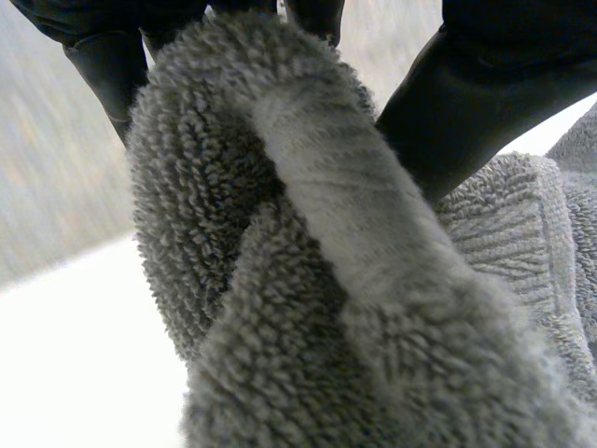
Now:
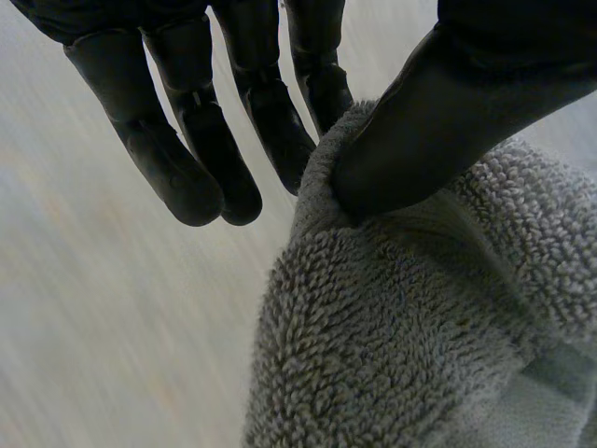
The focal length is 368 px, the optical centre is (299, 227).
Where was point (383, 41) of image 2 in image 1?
out of view
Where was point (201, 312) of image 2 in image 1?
[70, 107]
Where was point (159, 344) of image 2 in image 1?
[17, 128]
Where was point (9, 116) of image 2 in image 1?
out of view
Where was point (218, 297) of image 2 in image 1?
[92, 96]
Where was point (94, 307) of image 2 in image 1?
out of view
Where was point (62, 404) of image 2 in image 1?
out of view
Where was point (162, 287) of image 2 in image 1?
[24, 66]
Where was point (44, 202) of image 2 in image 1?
out of view
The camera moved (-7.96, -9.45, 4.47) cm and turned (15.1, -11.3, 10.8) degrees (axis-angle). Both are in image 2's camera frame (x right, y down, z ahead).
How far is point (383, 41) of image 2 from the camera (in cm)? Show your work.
Match in image 1: out of view, so can't triangulate
Depth ≈ 65.8 cm
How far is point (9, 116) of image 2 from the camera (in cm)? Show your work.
Match in image 1: out of view, so can't triangulate
Depth ≈ 45.5 cm
